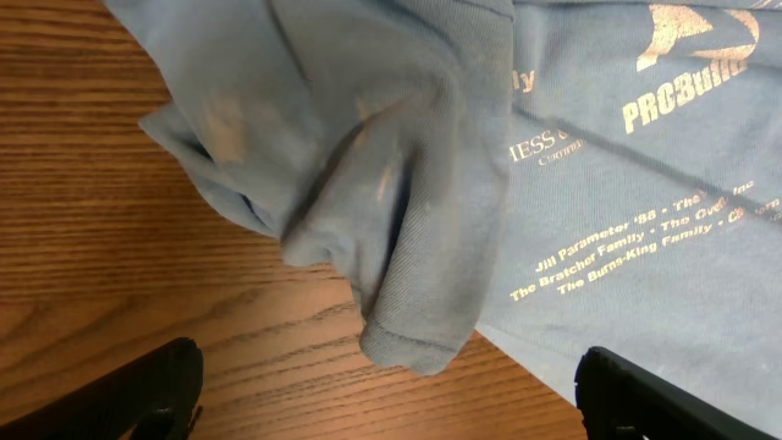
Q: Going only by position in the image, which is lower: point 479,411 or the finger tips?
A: point 479,411
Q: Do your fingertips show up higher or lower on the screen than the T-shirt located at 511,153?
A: lower
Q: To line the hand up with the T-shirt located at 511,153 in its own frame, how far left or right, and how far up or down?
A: right: 1.8 in, up: 1.1 in
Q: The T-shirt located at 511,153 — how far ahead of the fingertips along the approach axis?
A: 3.0 in
